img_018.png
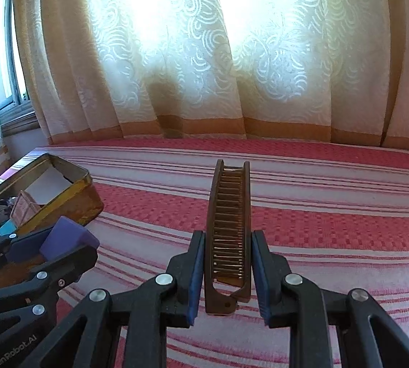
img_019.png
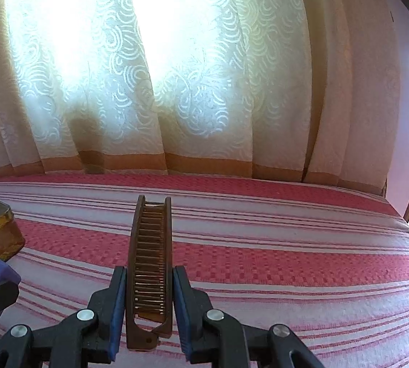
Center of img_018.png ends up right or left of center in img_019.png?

Left.

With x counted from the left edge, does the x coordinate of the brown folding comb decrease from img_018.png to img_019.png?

Yes.

